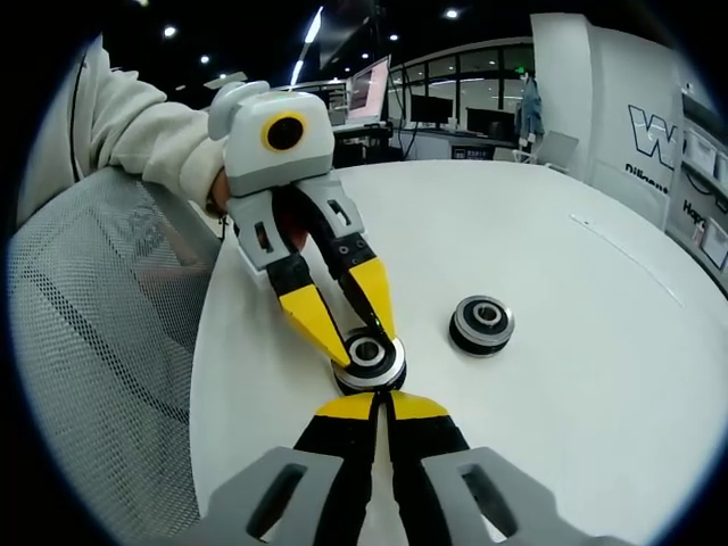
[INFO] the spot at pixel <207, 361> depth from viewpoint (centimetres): 14.2
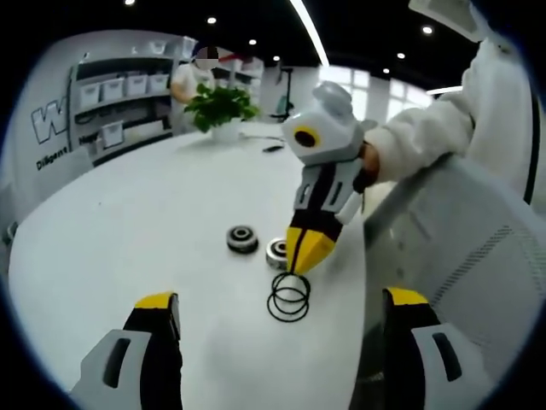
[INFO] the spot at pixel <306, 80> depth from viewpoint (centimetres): 416.3
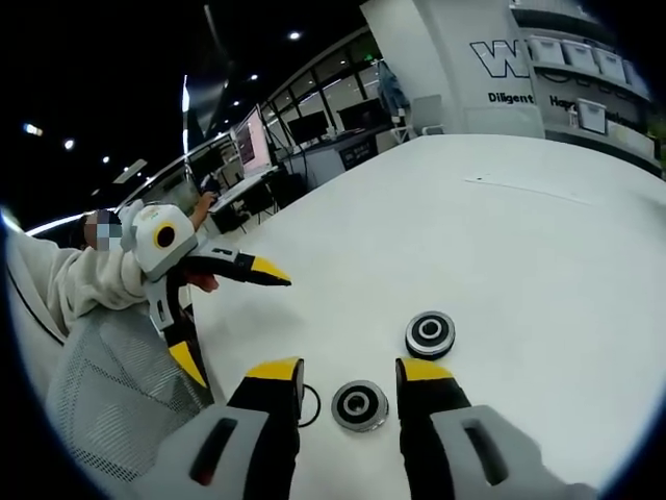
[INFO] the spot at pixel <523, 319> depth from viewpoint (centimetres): 14.5
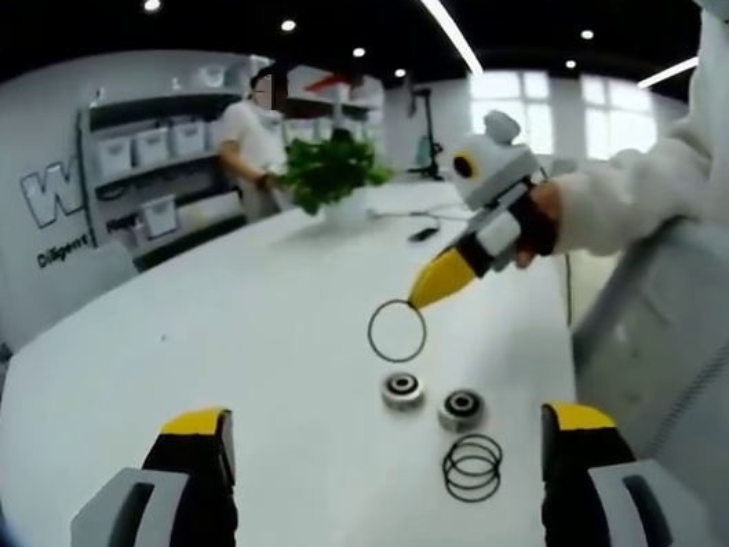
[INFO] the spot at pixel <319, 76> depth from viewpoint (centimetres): 351.0
